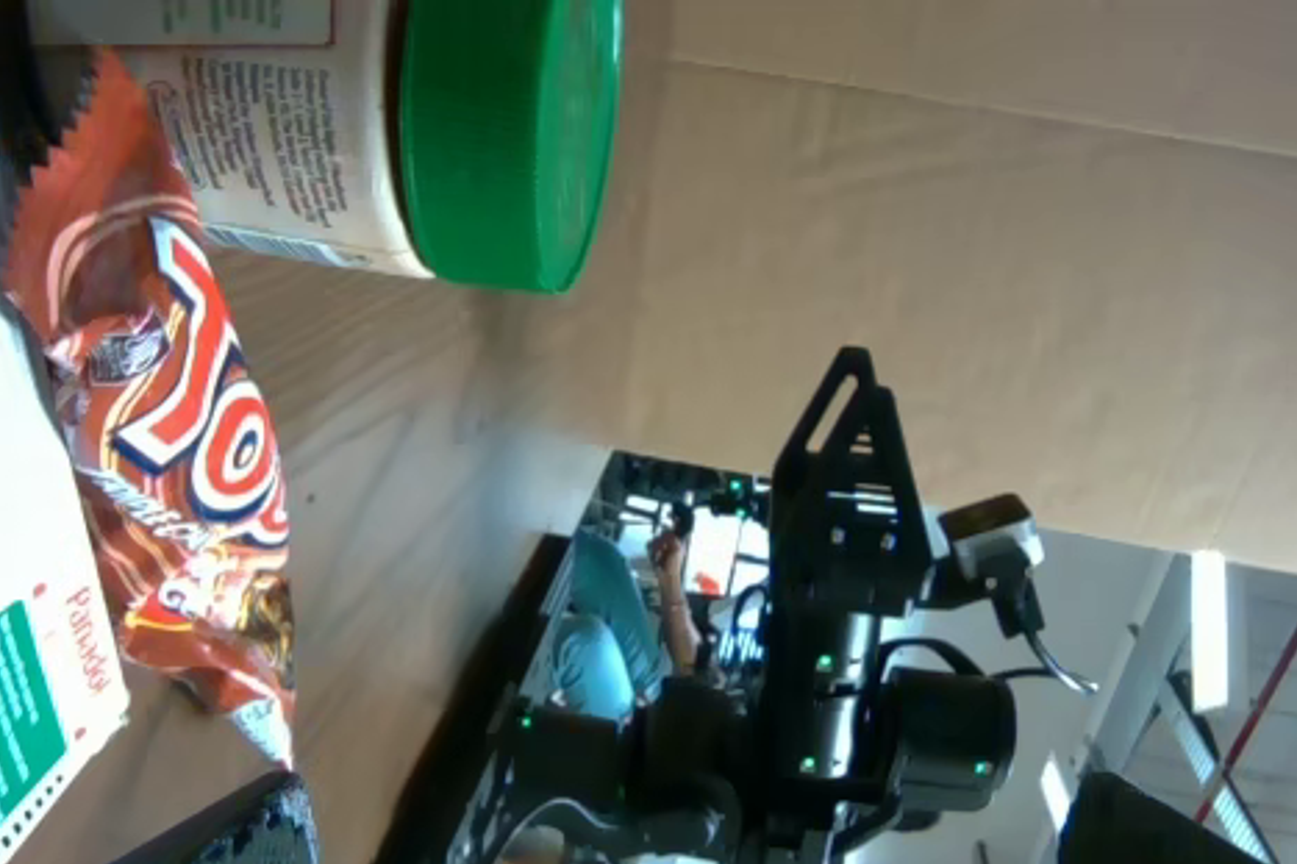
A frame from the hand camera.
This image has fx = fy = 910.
**Question:** Exceeds 1 cm in width: the red snack packet at pixel <109, 279>?
**Answer:** yes

**Question:** How far would I have to move to get from the green cap at pixel <509, 59> to the red snack packet at pixel <109, 279> in a straight line (cm)? Roughly is fine. Reply in plain English.
**Answer:** It's about 7 cm.

**Question:** What depth would a depth sensor at the camera report for the red snack packet at pixel <109, 279> (cm)? Roughly is fine. Reply in plain English.
**Answer:** Roughly 13 cm.

